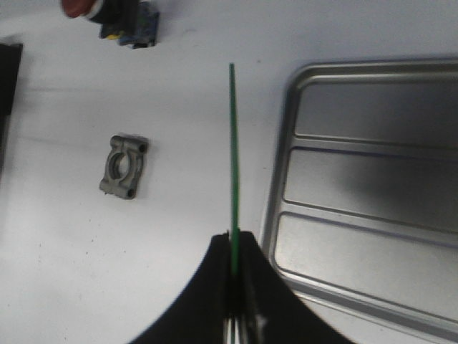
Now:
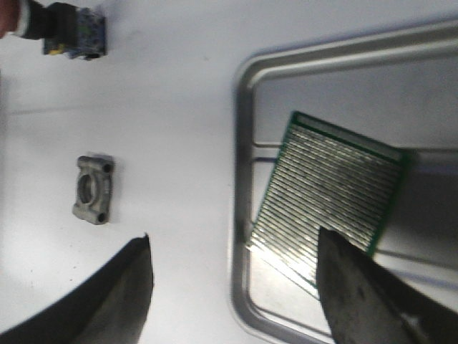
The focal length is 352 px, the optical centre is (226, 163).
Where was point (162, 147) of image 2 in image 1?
[201, 133]
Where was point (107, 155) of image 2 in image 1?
[142, 136]
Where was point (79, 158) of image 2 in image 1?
[113, 137]
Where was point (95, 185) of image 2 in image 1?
[128, 163]
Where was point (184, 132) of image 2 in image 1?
[225, 121]
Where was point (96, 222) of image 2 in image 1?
[126, 197]
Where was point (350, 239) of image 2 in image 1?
[374, 213]
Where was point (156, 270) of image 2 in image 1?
[185, 241]
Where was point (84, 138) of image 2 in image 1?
[115, 120]
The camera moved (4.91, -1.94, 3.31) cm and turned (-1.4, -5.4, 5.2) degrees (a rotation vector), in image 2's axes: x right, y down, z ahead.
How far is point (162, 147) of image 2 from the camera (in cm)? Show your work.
In image 1: (201, 133)
Lens distortion: small
Corrected for the turn = (201, 133) rotated by (1.4, 5.4, -5.2) degrees = (231, 125)
Parallax in x = 231 − 162 = 69 px
Pixels from centre = 231 − 226 = 5 px
Depth = (focal length × move right − pixels from centre × move ahead) / parallax = (352 × 4.91 − 5 × 3.31) / 69 = (1728.32 − 16.55) / 69 = 1711.77 / 69 = 24.8 cm
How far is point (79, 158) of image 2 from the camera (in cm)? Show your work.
In image 1: (113, 137)
Lens distortion: small
Corrected for the turn = (113, 137) rotated by (1.4, 5.4, -5.2) degrees = (146, 138)
Parallax in x = 146 − 79 = 67 px
Pixels from centre = 146 − 226 = -80 px
Depth = (focal length × move right − pixels from centre × move ahead) / parallax = (352 × 4.91 − (-80) × 3.31) / 67 = (1728.32 − (-264.8)) / 67 = 1993.12 / 67 = 29.7 cm
